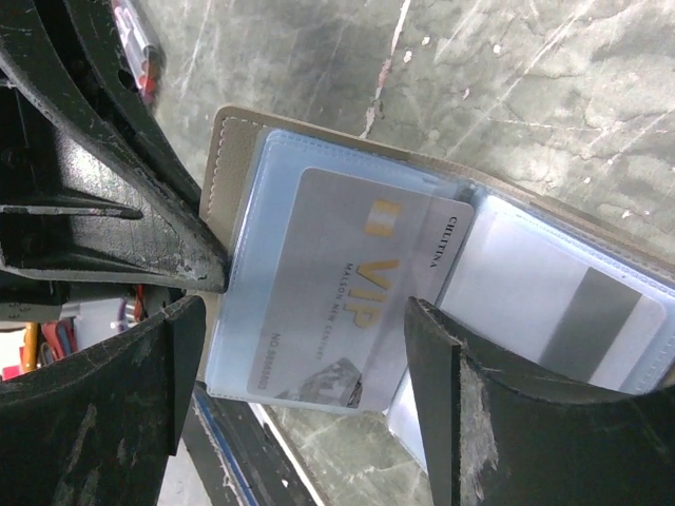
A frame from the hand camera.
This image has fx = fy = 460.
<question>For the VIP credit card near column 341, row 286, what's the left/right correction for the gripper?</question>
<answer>right by 0.5 inches</answer>
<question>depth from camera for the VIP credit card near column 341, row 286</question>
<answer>5.6 inches</answer>
